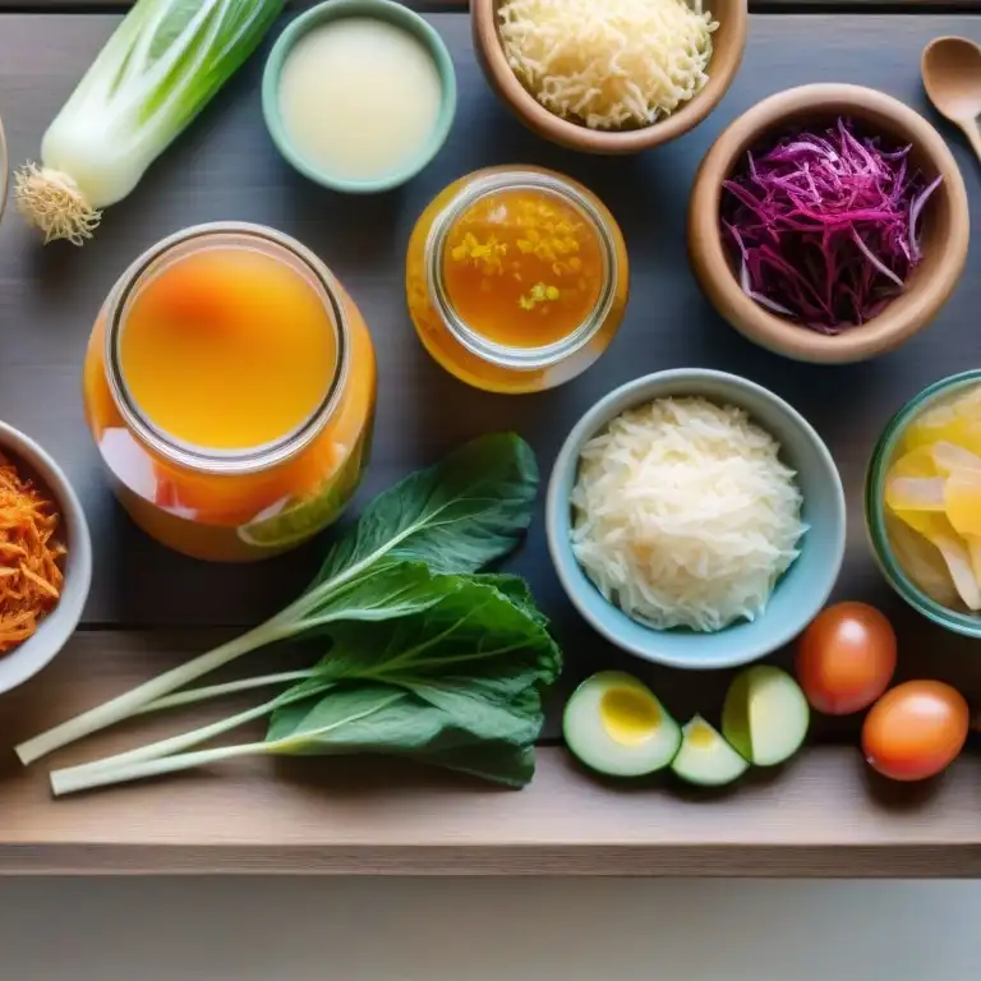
(1) How far does the blue bowl of sauerkraut at pixel (695, 519) lie from the point of view of this shot?
Solution: Approximately 763 mm
(2) The blue bowl of sauerkraut at pixel (695, 519) to the teal ceramic bowl at pixel (792, 585), how far?
Solution: Approximately 58 mm
(3) depth from camera for the spot at pixel (18, 396)
Solution: Approximately 823 mm
(4) Distance of the teal ceramic bowl at pixel (792, 585) from the lens?
Solution: Approximately 788 mm
(5) How far into the scene is the spot at pixel (137, 5), counting from the camera?
Solution: Approximately 818 mm
